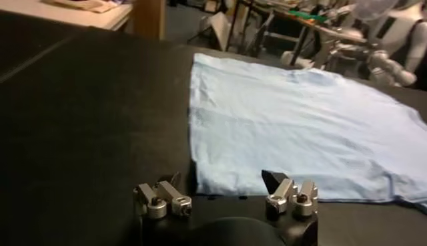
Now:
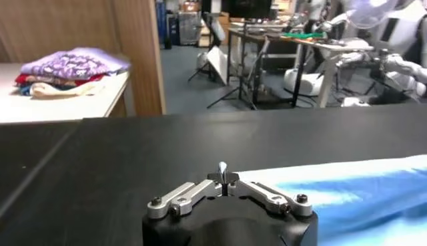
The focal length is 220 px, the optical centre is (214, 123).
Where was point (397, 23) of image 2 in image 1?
[394, 23]
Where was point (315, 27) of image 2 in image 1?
[321, 12]
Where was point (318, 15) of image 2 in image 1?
[327, 2]
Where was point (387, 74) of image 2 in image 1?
[372, 70]
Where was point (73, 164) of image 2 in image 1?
[82, 51]
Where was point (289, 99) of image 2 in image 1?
hidden
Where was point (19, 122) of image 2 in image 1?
[31, 15]
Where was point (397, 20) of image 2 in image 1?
[395, 20]
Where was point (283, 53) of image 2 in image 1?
[286, 35]
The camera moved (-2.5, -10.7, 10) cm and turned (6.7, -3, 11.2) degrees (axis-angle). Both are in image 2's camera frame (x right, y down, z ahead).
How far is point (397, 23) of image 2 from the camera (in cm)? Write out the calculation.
Same point in image 1: (394, 23)
Lens distortion: small
Corrected for the turn = (394, 23) rotated by (-6.7, 3, -11.2) degrees = (383, 16)
Shift in x = 383 - 397 = -14 px
Pixels from centre = 383 - 214 = 169 px
Depth = (focal length * move right - pixels from centre * move ahead) / shift = (220 * (-2.5) - 169 * 10) / (-14) = (-550 - 1690) / (-14) = -2240 / (-14) = 160.0 cm
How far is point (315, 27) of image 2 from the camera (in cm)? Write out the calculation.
Same point in image 1: (321, 12)
Lens distortion: small
Corrected for the turn = (321, 12) rotated by (-6.7, 3, -11.2) degrees = (308, 22)
Shift in x = 308 - 315 = -7 px, too small to triangulate
Depth by eye ≈ 252.1 cm
